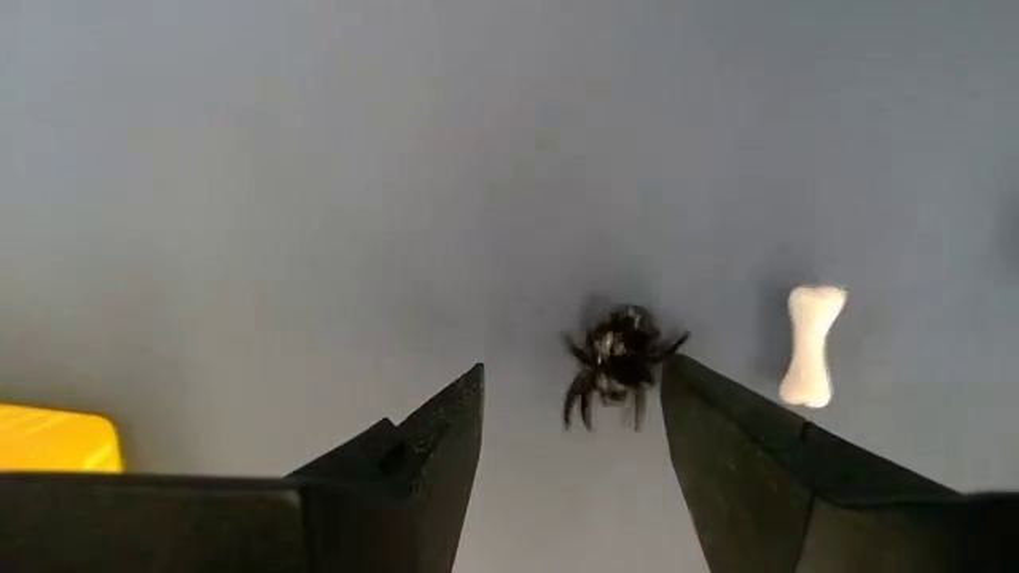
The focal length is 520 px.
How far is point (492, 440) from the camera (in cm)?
11.8
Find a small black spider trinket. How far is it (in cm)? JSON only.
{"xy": [613, 358], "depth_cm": 10.7}
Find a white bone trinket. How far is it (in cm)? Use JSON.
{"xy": [811, 344], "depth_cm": 9.9}
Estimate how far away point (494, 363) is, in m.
0.112
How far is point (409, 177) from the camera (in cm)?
10.3
